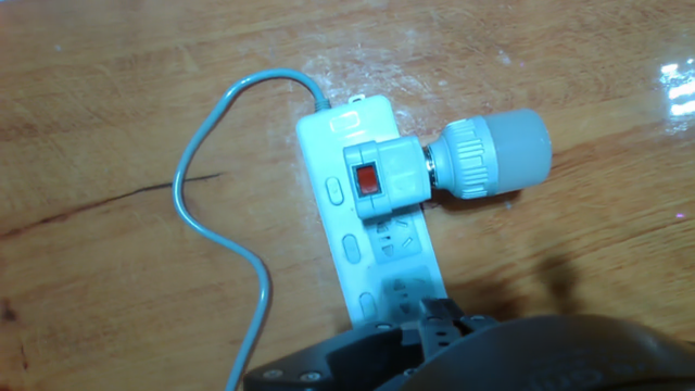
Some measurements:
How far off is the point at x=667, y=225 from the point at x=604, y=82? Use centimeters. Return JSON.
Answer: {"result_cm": 11.6}
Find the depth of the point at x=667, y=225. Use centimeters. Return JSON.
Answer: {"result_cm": 36.7}
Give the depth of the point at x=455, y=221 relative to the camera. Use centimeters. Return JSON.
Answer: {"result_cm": 37.2}
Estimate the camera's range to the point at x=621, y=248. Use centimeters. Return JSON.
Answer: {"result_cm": 36.7}
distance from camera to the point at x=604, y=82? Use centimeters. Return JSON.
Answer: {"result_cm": 37.0}
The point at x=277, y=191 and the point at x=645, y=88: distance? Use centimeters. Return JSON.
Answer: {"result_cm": 28.8}
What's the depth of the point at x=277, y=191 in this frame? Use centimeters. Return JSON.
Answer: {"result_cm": 37.8}
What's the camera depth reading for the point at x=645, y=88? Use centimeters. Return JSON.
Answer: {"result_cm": 36.9}
